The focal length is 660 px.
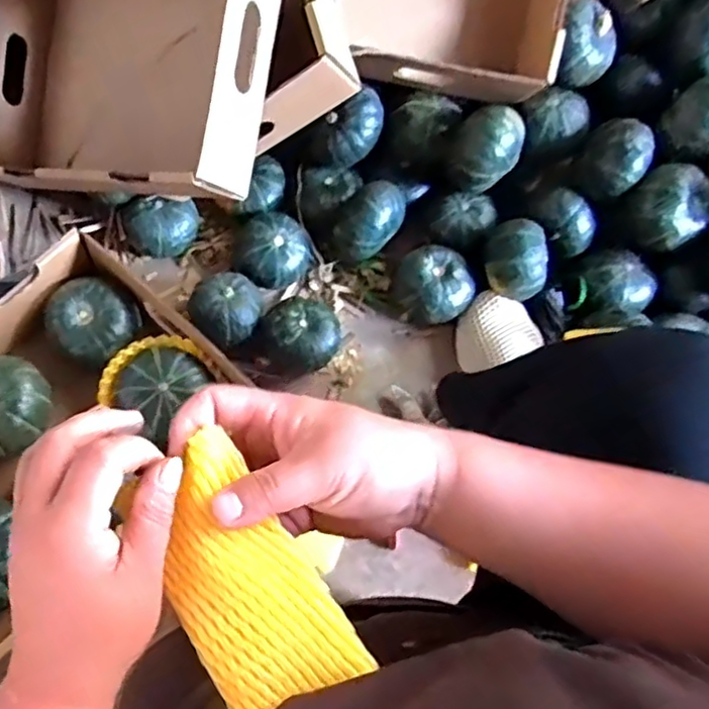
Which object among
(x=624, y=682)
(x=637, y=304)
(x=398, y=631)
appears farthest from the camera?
(x=637, y=304)

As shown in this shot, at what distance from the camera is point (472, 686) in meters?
0.222

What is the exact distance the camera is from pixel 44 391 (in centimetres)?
60.7

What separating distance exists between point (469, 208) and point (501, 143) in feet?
0.280

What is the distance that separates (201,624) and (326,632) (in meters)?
0.055

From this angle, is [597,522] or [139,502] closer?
[139,502]

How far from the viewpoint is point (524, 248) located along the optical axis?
2.771 feet

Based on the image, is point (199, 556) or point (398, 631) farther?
point (398, 631)

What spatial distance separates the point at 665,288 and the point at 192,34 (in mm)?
631

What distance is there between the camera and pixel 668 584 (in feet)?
1.039

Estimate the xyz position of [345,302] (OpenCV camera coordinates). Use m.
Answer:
(-0.020, -0.061, 0.888)

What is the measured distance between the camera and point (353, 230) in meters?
0.838

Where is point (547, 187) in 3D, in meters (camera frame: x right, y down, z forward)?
(0.230, -0.201, 0.948)

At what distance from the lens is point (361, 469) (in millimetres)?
293

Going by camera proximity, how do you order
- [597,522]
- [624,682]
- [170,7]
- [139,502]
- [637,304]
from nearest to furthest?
[624,682] → [139,502] → [597,522] → [170,7] → [637,304]

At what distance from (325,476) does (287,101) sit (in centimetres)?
54.8

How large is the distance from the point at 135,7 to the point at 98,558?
2.387ft

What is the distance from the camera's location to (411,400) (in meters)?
0.839

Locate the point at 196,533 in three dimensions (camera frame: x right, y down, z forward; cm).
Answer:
(-7.2, 8.2, 28.4)

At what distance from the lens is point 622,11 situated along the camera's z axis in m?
0.970

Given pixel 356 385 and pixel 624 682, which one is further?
pixel 356 385

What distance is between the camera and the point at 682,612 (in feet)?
1.026

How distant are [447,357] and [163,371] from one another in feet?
1.341
